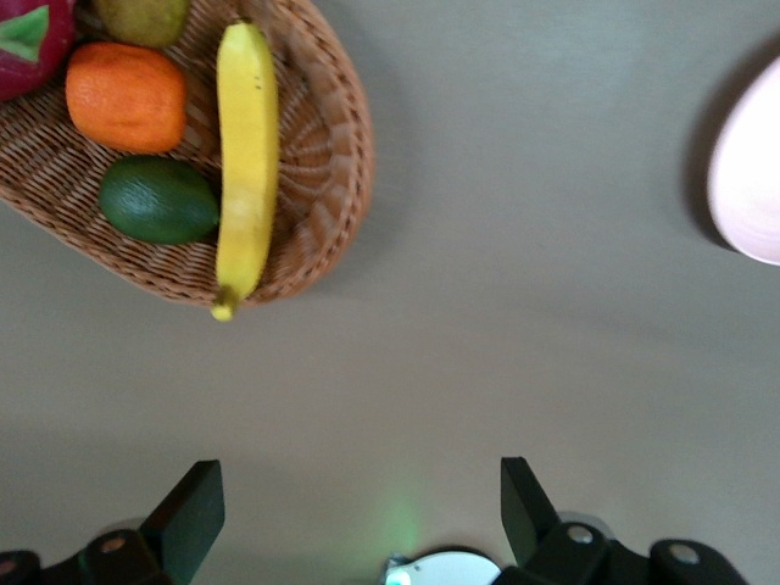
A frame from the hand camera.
Looking at the image, does the brown wicker basket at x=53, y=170 sit to the right of the end effector? (yes/no)

no

In 3D, how far are the fingertips from the orange fruit? In centimeters, please. Digits only.

27.3

Right or left: which way to slide the gripper toward the yellow banana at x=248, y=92?

left

Along the approach vector, what's the offset from the TCP to the yellow banana? In centimeters, please. Digits only.

16.2

Quick check: fingertips to the brown wicker basket, along the approach axis, how far? In centimeters, please. Digits only.

20.6

What's the vertical misalignment between the gripper heading and the brown wicker basket, seen in the wrist cam? In centimeters, please. Digits only. Count down as positive.

-13.1

